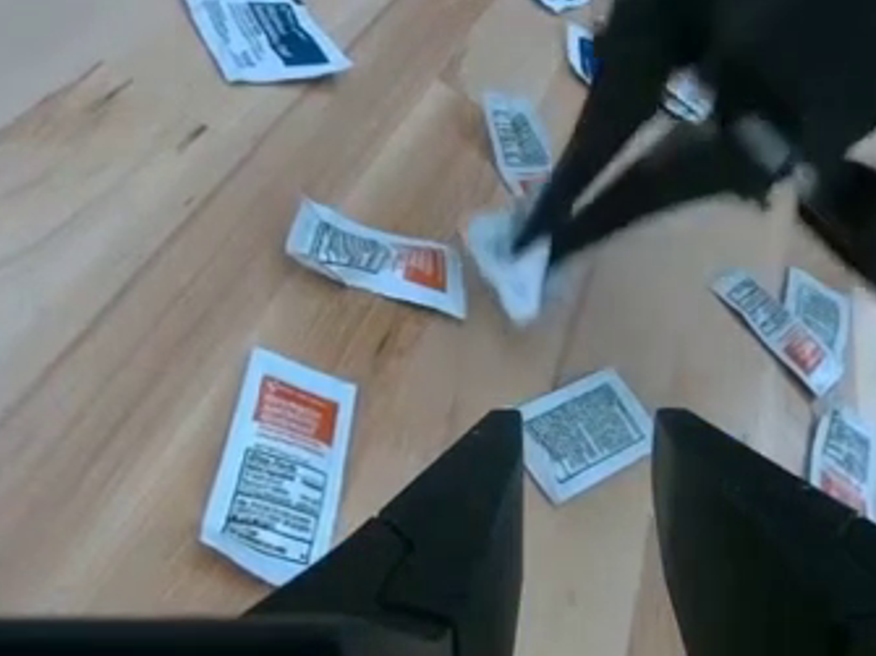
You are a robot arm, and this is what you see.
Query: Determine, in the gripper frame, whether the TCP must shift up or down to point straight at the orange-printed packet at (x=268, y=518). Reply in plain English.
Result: In gripper coordinates, the vertical direction toward the orange-printed packet at (x=268, y=518) is down.
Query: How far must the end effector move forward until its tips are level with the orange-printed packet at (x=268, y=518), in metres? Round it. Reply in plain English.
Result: In the gripper's forward direction, the gap from the tips to the orange-printed packet at (x=268, y=518) measures 0.08m.
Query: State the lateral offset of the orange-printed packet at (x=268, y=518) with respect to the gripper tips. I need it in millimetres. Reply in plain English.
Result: The left/right gap between the gripper fingers and the orange-printed packet at (x=268, y=518) measures 69mm left.
